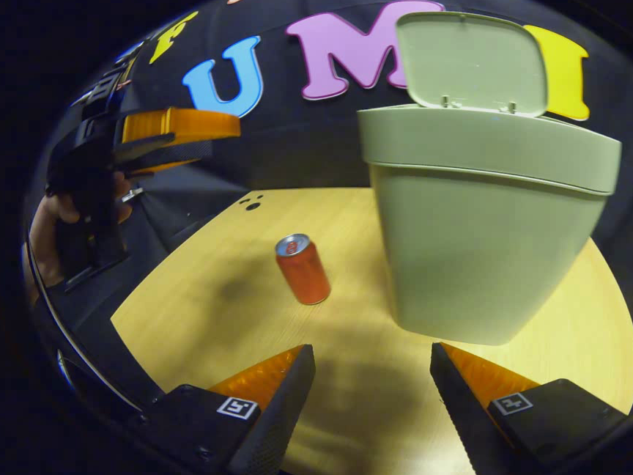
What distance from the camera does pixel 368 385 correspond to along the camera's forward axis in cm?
22.3

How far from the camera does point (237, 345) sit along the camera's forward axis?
33.1 cm

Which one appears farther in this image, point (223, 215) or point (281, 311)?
point (223, 215)

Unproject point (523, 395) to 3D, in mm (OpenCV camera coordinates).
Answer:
(74, 69, 42)

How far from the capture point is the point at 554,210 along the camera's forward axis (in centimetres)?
8.8

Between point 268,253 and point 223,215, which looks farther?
point 223,215

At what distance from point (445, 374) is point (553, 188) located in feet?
0.456

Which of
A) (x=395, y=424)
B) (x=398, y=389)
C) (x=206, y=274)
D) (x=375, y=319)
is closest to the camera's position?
(x=395, y=424)

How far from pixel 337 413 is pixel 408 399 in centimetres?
8.6

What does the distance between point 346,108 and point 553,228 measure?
52.1 cm

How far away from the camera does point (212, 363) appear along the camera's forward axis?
0.307 m

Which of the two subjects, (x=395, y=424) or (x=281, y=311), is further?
(x=281, y=311)

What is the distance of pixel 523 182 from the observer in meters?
0.094

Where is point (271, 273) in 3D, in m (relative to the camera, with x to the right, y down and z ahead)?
(-0.093, 0.081, 0.466)

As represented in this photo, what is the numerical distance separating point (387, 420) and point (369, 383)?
0.196 ft

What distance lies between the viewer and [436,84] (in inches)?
8.41

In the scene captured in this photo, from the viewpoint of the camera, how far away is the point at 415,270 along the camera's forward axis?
0.633 ft

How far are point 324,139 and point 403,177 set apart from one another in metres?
0.504

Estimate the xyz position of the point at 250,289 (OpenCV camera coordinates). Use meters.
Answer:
(-0.132, 0.111, 0.441)

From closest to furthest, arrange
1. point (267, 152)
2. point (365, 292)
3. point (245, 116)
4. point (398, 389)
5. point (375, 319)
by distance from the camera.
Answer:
point (398, 389) → point (375, 319) → point (365, 292) → point (245, 116) → point (267, 152)

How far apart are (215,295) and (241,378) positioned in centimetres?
39.6

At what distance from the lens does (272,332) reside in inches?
13.31

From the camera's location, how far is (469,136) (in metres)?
0.099
